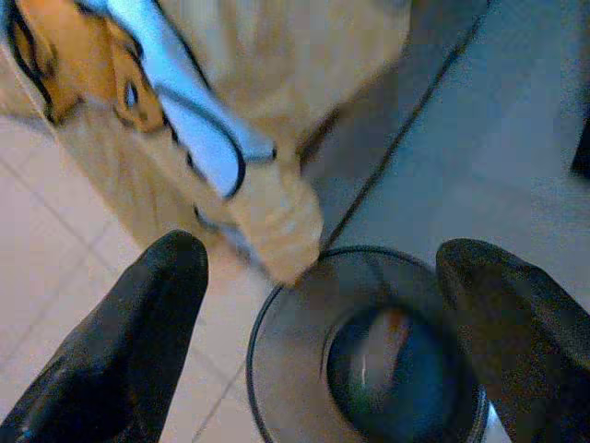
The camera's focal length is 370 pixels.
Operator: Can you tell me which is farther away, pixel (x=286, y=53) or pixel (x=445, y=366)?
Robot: pixel (x=445, y=366)
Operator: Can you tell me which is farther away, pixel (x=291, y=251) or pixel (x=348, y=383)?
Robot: pixel (x=348, y=383)
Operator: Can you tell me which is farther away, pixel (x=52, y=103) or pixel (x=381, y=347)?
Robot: pixel (x=381, y=347)
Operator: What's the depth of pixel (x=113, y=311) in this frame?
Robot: 6.4 cm
